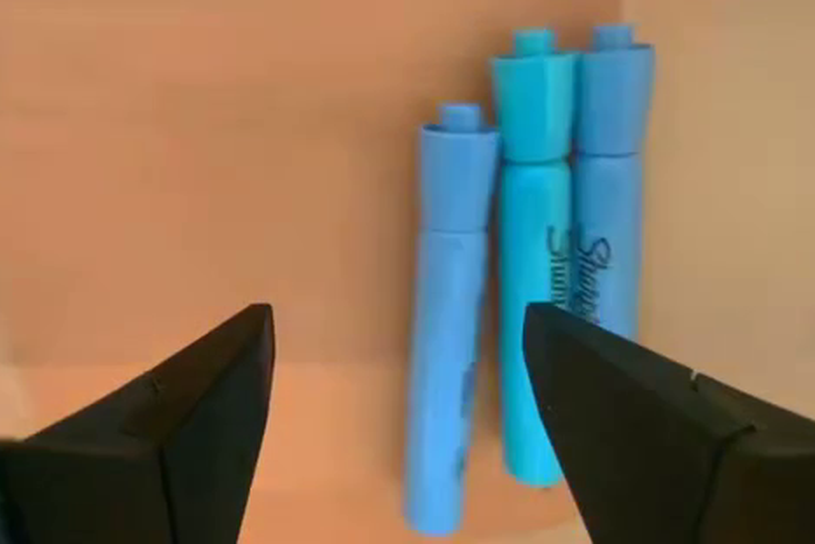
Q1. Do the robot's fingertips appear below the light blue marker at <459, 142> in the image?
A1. yes

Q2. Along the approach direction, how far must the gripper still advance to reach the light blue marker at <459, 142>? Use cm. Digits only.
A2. 2.9

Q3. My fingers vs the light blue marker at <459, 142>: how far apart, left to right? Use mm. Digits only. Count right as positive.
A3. 14

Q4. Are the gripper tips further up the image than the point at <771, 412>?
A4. yes

